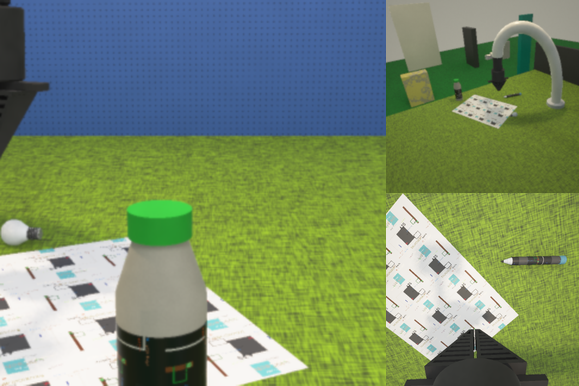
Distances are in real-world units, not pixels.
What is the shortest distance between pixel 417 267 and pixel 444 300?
0.257 ft

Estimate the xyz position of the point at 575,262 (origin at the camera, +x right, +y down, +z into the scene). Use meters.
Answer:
(0.175, -0.051, 0.262)

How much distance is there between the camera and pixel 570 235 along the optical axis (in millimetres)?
248

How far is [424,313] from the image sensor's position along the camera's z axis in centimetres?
25.6

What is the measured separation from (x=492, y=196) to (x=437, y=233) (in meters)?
0.11

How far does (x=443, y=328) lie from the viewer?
0.881 ft

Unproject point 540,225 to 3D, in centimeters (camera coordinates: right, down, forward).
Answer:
(10.1, -11.1, 23.7)

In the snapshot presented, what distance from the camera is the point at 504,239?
0.776 ft

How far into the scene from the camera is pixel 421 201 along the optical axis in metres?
0.21

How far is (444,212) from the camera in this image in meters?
0.21

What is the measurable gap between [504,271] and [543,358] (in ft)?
0.74

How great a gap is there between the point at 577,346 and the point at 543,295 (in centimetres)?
15.4

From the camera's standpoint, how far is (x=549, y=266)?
0.847 ft

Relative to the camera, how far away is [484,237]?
232 millimetres

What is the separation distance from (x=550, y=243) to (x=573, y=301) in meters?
0.13

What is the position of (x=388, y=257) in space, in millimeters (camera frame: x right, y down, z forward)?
(-167, -56, 222)

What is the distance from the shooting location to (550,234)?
243 millimetres

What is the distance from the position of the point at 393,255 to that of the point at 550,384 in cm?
45.0
